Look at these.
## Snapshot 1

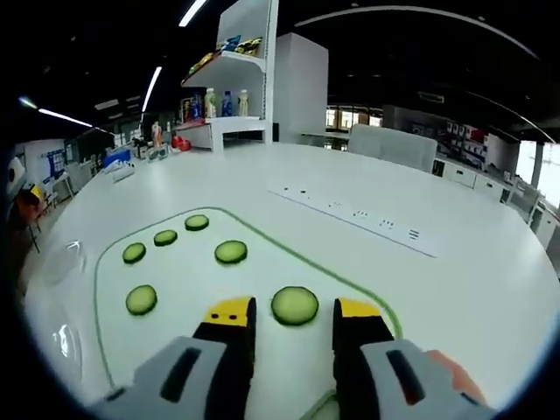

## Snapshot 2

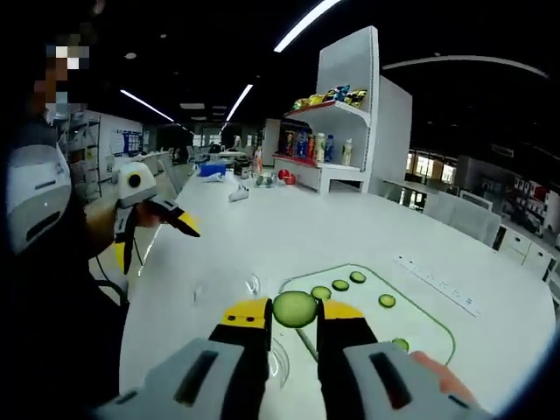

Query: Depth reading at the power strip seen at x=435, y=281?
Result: It's 0.302 metres away.
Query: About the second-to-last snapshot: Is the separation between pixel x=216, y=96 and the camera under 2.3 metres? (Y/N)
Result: Y.
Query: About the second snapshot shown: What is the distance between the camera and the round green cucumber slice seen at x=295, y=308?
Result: Depth: 0.108 metres.
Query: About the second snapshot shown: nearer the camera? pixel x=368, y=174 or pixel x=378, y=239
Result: Pixel x=378, y=239 is nearer the lens.
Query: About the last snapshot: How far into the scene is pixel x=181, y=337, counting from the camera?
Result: Its depth is about 0.171 metres.
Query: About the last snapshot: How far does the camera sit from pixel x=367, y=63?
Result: Maybe 0.880 metres.
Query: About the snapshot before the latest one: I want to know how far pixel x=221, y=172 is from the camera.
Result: Somewhere near 0.462 metres.
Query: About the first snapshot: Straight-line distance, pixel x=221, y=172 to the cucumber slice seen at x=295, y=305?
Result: 0.426 metres or so.
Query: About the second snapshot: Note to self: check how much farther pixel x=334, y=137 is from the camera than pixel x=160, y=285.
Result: 1.019 metres farther.
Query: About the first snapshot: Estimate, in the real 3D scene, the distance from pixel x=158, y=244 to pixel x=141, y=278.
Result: That's roughly 0.052 metres.
